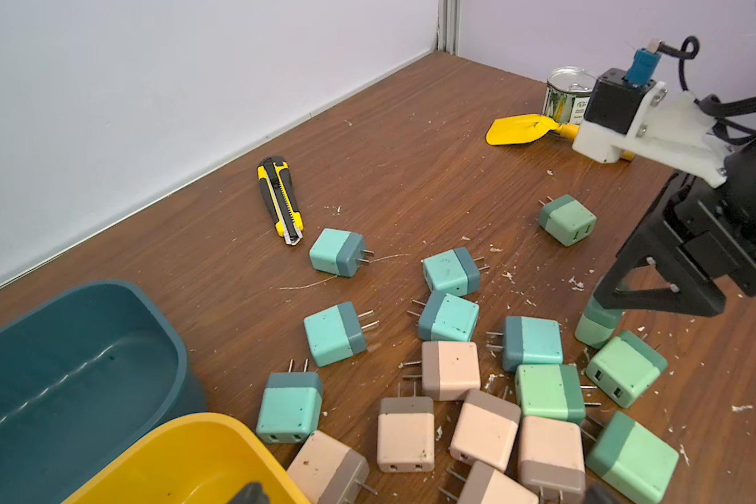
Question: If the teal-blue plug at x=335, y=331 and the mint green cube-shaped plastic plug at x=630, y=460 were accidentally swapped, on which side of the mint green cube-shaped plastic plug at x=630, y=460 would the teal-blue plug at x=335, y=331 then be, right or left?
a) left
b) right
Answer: b)

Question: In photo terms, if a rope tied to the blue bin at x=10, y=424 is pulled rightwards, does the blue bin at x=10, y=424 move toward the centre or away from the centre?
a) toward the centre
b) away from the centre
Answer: a)

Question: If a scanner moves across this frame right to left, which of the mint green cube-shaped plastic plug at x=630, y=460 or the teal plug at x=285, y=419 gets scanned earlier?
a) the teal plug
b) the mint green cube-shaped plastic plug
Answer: b)

